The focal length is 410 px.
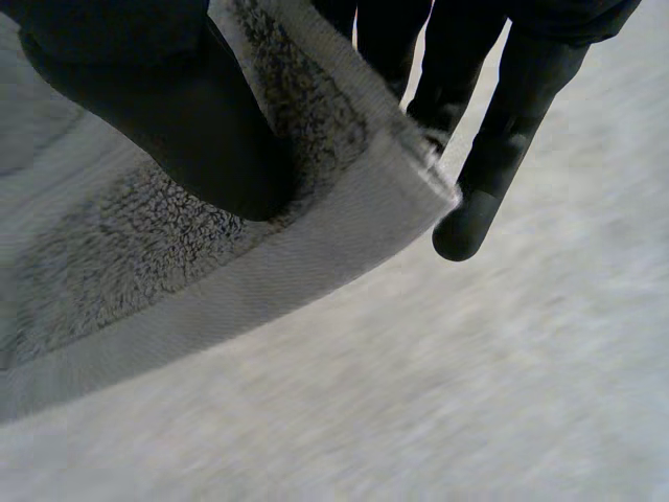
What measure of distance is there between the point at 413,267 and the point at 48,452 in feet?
1.705

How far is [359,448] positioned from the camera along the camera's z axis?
0.588m

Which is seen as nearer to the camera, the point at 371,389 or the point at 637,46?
the point at 371,389

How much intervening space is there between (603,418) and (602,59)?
63.5cm

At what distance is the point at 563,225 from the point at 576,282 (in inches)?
4.01

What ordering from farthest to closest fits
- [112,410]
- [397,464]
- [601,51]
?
[601,51] → [397,464] → [112,410]

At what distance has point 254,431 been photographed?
0.547m

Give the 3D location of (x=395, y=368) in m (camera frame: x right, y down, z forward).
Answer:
(0.095, 0.178, 0.605)

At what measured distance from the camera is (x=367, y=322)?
593mm

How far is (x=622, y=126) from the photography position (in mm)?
735

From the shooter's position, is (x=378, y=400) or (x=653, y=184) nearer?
(x=378, y=400)

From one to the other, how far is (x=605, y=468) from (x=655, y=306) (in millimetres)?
303

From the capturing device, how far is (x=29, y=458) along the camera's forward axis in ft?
1.557

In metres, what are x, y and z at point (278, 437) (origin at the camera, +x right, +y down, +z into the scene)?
(-0.071, 0.257, 0.556)

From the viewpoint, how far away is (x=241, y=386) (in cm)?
54.3

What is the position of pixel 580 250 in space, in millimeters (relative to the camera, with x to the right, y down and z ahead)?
(431, 5, 705)

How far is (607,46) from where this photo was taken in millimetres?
726

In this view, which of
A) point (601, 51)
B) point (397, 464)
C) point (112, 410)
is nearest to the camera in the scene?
point (112, 410)

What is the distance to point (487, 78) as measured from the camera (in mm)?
656

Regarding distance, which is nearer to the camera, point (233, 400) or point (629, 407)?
point (233, 400)

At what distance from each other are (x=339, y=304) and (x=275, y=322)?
3.63 inches

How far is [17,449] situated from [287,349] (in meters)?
0.330

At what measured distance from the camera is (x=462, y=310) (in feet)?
2.094
